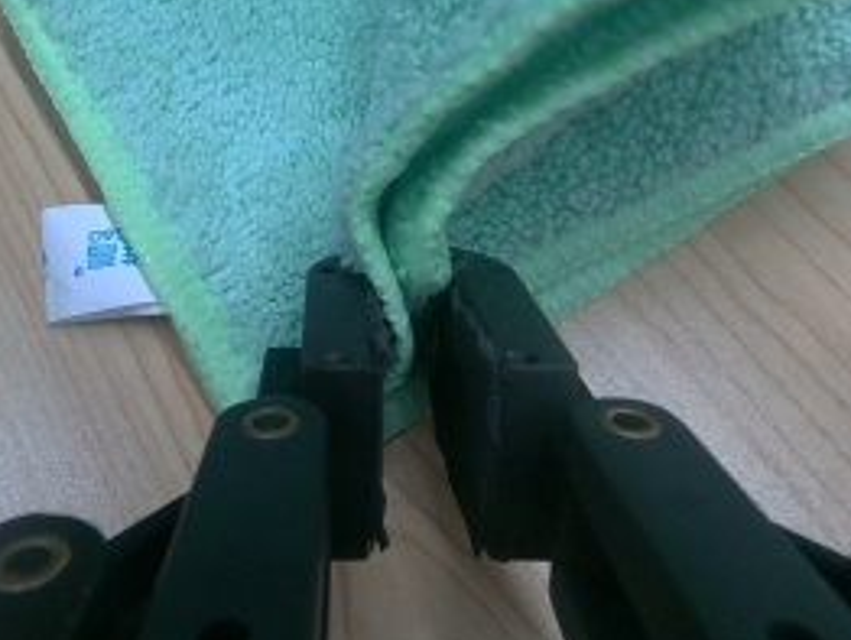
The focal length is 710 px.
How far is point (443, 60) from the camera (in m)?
0.07
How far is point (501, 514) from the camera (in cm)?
7.3
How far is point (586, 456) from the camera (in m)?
0.06
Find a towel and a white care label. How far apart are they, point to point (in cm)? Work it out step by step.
Towel: pixel (306, 79), depth ~ 10.9 cm
White care label: pixel (92, 277), depth ~ 12.3 cm
Gap in the image plane ~ 4.9 cm
Depth gap = 12.3 - 10.9 = 1.4 cm
Straight-line distance = sqrt(gap in the image plane**2 + depth gap**2) = sqrt(4.9**2 + 1.4**2) = 5.1 cm
